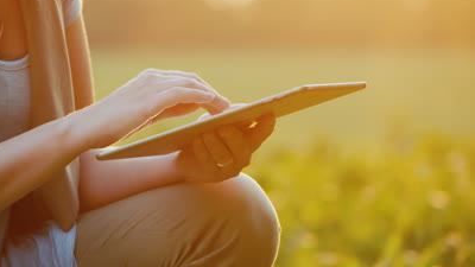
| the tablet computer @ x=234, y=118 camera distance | 97.1 centimetres |
